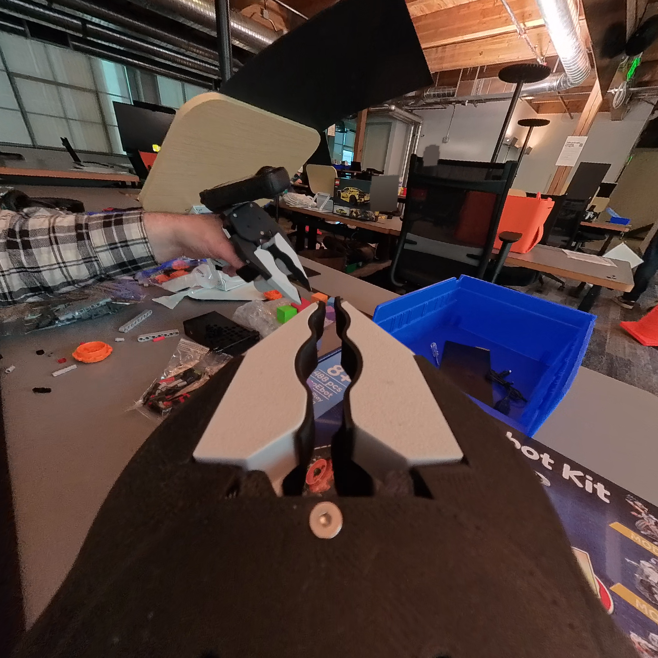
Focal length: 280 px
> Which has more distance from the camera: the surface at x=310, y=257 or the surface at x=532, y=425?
the surface at x=310, y=257
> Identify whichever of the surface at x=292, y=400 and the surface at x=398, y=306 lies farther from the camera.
the surface at x=398, y=306
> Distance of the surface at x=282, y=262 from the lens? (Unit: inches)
around 17.0 inches
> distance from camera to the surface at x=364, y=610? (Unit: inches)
around 1.6 inches
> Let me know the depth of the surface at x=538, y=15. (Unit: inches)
around 151.3 inches
